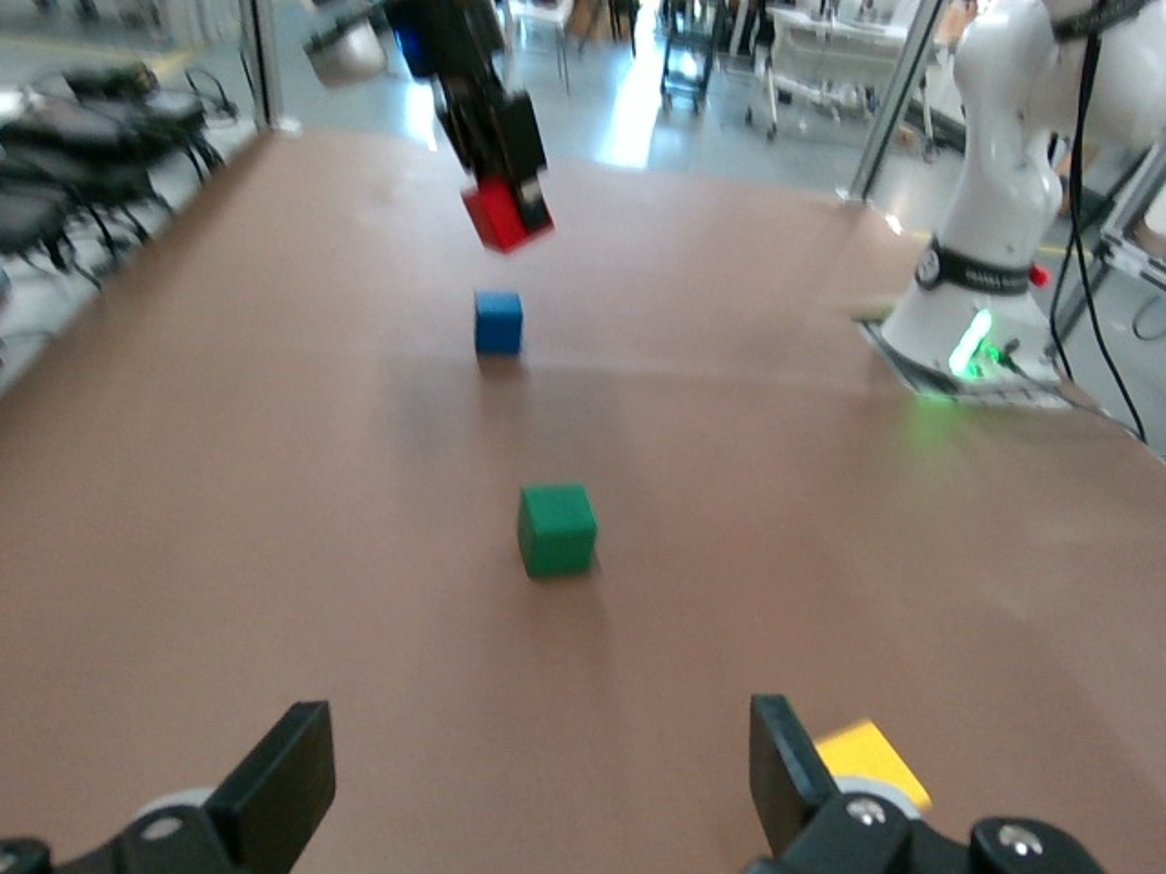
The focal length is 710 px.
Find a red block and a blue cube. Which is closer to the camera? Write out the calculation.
Red block: at (505, 212), depth ≈ 55.9 cm
Blue cube: at (498, 323), depth ≈ 76.3 cm
Comparison: 55.9 < 76.3
Closer to the camera: red block
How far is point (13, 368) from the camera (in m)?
0.648
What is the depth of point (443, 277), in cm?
93.4
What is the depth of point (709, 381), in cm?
81.7
